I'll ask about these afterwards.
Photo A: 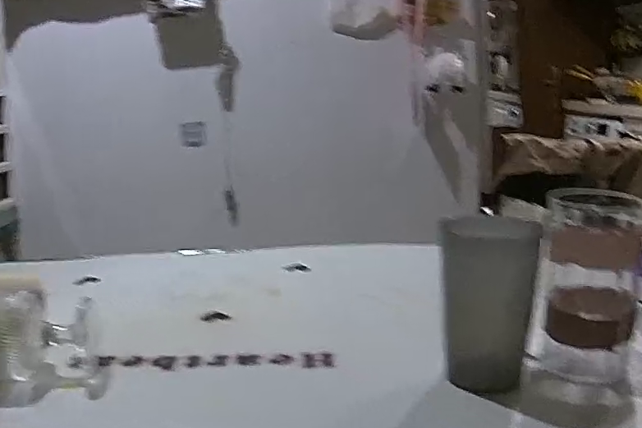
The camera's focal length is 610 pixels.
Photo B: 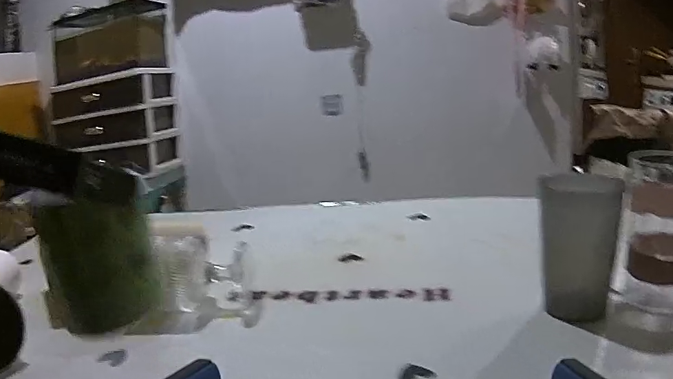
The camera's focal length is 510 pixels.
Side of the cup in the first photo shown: right.
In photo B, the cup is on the right.
